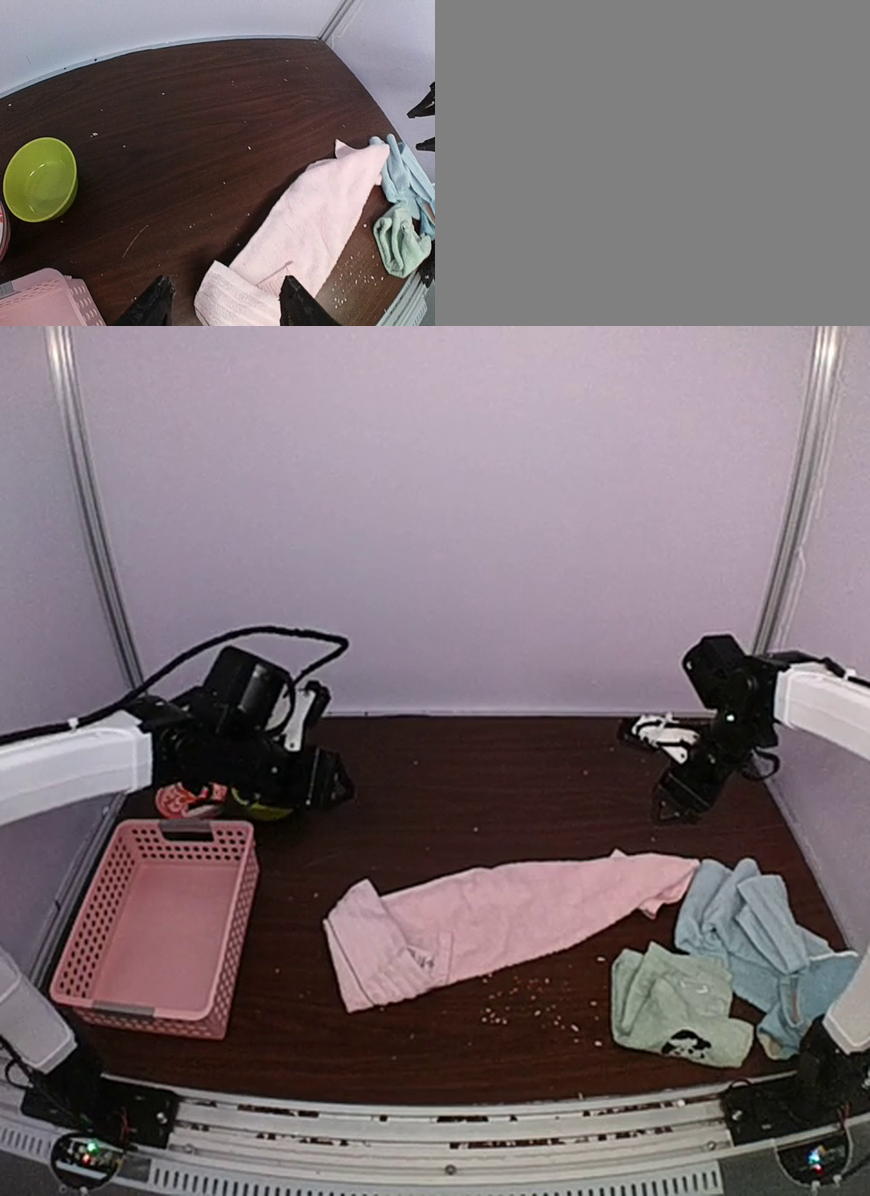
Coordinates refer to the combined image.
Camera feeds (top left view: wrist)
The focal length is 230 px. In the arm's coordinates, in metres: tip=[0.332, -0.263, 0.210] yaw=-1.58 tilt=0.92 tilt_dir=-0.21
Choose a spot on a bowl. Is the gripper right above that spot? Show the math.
Bowl: at (39, 178)
Spot straight below the gripper: (184, 280)
Gap right in the picture ~ -0.223 m
Gap up in the picture ~ 0.105 m
Picture right, in the arm's axes = (cos(yaw), sin(yaw)) = (cos(-1.58), sin(-1.58)) = (-0.009, -1.000)
Picture up, in the arm's axes = (-sin(yaw), cos(yaw)) = (1.000, -0.009)
Move = gap right * picture right + gap up * picture up = -0.223 * (-0.009, -1.000) + 0.105 * (1.000, -0.009) = (0.107, 0.222) m
Goal = tip + move = (0.332, -0.263) + (0.107, 0.222) = (0.439, -0.041) m
Length of the move = sqrt(0.107**2 + 0.222**2) = 0.246 m
Lined up (within 0.02 m)? 0.246 >= 0.02, so no
